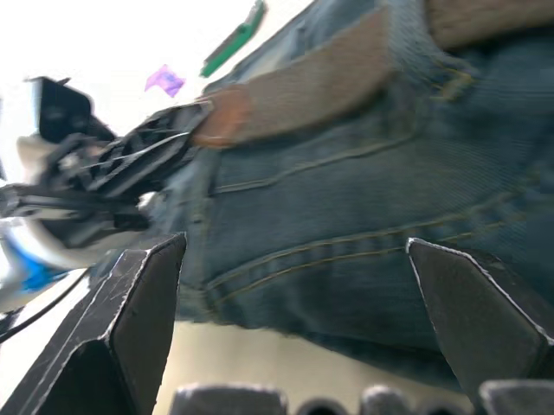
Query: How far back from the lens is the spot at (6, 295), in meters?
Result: Approximately 0.200 m
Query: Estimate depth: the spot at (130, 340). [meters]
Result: Approximately 0.062 m
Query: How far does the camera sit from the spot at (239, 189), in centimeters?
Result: Approximately 16.8 cm
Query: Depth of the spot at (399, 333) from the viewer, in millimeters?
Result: Approximately 108 mm
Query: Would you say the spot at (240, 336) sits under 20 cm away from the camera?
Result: Yep
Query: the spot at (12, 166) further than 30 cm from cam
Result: Nope
